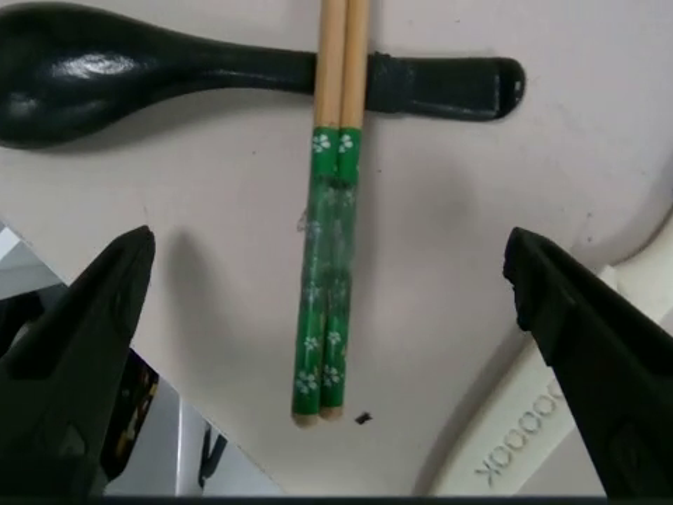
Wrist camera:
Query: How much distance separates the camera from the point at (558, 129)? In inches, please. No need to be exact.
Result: Looks like 5 in.
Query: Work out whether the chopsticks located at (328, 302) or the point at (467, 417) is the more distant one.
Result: The point at (467, 417) sits farther back.
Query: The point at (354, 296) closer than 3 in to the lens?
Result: nope
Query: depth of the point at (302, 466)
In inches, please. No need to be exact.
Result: 5 in from the camera.
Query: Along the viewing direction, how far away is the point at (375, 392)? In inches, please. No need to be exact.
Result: Roughly 5 in.
